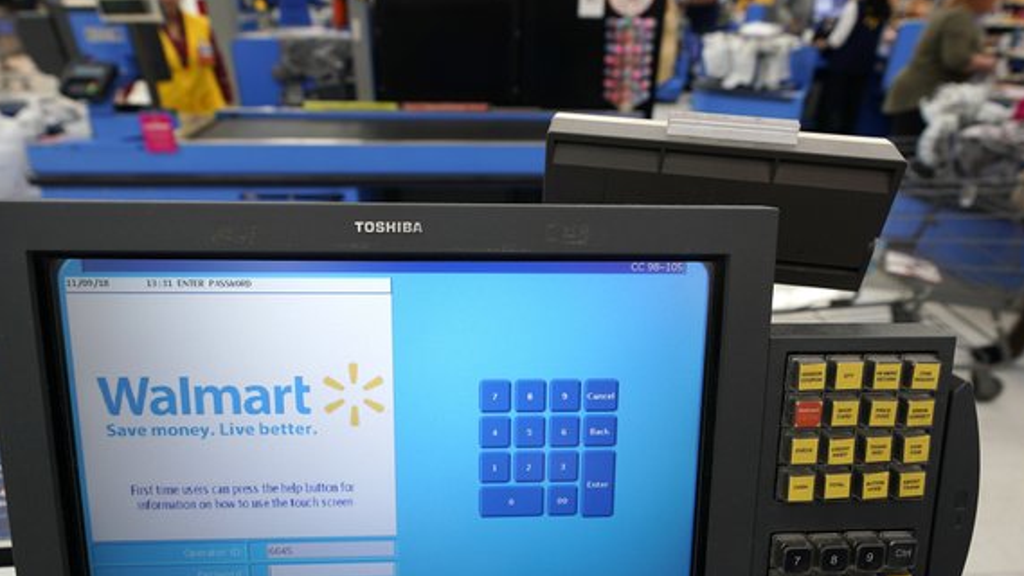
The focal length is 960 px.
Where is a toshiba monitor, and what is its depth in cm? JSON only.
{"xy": [377, 483], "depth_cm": 46.5}
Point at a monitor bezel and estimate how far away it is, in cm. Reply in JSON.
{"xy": [339, 234], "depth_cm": 43.8}
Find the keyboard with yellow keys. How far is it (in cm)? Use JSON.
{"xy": [855, 504], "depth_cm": 49.2}
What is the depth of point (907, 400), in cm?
48.5
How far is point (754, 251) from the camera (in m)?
0.45
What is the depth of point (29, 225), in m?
0.43
